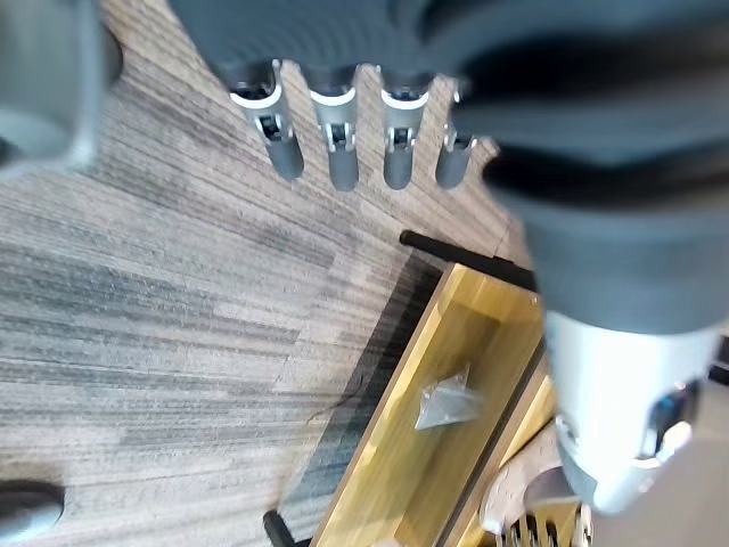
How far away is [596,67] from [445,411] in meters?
0.626

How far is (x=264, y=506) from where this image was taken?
0.618 metres

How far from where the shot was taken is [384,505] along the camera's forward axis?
649mm

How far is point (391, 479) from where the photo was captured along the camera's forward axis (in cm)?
63.5

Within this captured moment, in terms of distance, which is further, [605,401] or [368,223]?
[368,223]

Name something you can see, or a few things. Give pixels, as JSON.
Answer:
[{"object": "small crumpled clear wrapper", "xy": [443, 400]}]

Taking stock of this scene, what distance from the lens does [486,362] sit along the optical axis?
0.663 meters

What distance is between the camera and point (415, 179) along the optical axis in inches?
22.75

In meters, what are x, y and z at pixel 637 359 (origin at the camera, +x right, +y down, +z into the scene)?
(0.063, 0.016, 0.085)

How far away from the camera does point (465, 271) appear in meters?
0.559

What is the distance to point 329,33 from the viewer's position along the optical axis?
0.064m

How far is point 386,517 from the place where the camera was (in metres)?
0.672

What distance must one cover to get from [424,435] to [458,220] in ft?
1.339

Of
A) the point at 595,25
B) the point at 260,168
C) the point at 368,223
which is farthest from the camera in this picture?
the point at 368,223

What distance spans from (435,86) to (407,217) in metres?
0.198

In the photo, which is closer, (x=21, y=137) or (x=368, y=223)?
(x=21, y=137)

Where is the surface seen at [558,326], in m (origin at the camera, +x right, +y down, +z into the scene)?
(0.048, 0.008, 0.092)

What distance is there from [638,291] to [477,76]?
52mm
